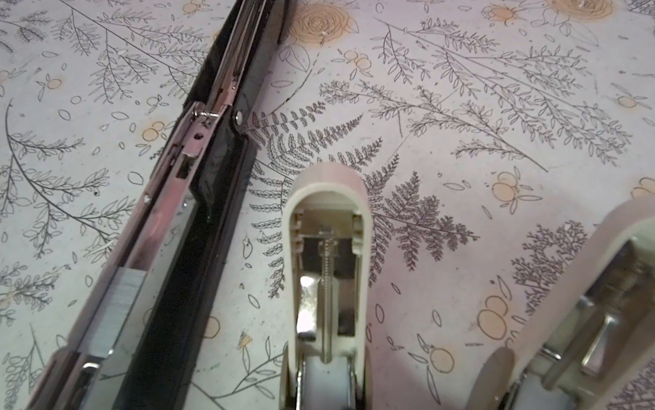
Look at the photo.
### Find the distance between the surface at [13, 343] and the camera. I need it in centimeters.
Around 13.3 centimetres.

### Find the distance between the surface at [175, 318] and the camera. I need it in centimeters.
Around 12.2 centimetres.

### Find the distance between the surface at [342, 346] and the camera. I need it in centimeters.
Around 9.9 centimetres.

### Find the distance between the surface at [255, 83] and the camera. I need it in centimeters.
Around 18.6 centimetres.

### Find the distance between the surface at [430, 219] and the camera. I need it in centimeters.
Around 16.0 centimetres.

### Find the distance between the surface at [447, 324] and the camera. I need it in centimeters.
Around 13.5 centimetres.

